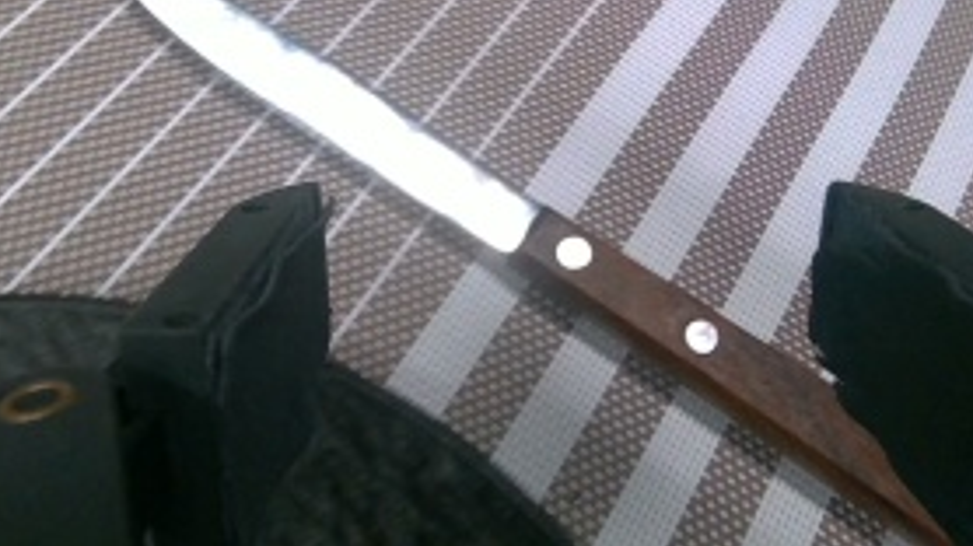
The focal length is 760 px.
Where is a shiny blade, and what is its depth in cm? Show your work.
Position in the image: (306, 89)
Edges: (290, 118), (325, 65)
Size in pixels = sqrt((325 - 290)**2 + (118 - 65)**2) = 64 px
Actual size ~ 1.3 cm
Depth = focal length * actual size / size in pixels = 760 * 1.3 / 64 = 15.4 cm
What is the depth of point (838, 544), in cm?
13.7
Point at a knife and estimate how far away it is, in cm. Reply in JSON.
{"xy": [764, 386], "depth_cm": 13.5}
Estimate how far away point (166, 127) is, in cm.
14.7
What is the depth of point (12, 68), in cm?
14.7
